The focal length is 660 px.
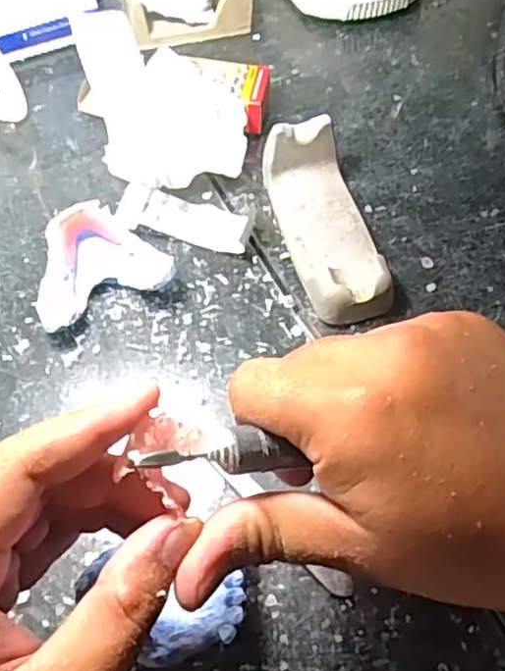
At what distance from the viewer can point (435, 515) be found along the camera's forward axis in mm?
195

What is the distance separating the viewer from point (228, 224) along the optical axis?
0.404 metres

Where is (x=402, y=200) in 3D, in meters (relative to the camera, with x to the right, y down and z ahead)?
(0.094, -0.084, 0.415)

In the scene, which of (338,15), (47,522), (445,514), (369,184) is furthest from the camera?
(338,15)

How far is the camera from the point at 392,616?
0.940ft

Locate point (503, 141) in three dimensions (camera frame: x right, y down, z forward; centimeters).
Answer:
(16.7, -12.9, 44.0)

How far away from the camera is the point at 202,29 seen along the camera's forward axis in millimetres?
490

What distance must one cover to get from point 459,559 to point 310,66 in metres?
0.386

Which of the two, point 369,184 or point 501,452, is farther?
point 369,184

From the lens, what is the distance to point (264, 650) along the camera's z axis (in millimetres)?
281

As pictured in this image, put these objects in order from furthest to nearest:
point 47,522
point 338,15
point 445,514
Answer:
point 338,15 > point 47,522 > point 445,514

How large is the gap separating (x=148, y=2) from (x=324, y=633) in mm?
432

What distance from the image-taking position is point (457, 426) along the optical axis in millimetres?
201

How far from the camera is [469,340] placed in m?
0.222

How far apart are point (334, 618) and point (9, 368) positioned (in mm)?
209

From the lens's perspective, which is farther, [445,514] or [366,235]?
[366,235]

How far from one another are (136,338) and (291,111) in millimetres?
203

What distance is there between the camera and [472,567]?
8.04 inches

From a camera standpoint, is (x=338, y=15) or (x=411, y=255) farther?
(x=338, y=15)

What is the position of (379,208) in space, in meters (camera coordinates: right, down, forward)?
(0.079, -0.079, 0.411)

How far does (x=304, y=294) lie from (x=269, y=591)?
163 mm

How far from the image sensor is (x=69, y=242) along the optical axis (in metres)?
0.364

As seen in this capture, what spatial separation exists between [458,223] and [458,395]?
22.8cm
